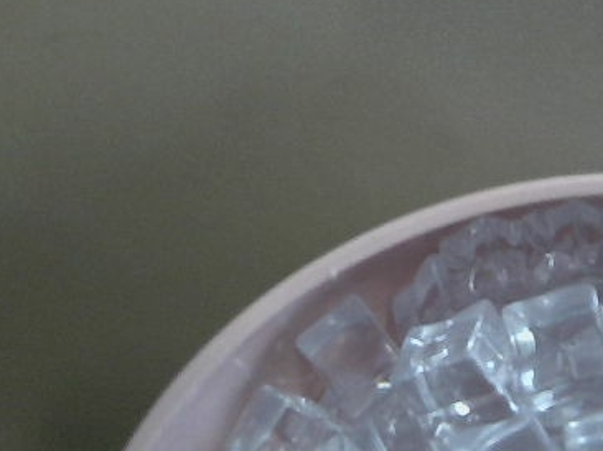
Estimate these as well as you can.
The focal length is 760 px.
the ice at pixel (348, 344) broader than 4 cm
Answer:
nope
